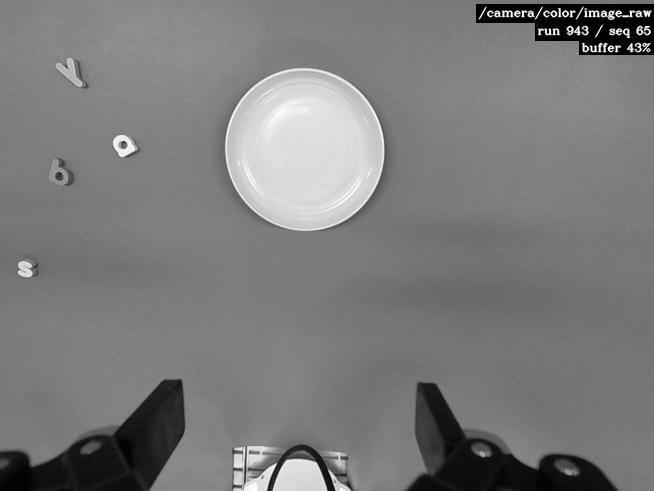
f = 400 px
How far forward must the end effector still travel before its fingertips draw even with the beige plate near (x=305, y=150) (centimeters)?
36.7 centimetres

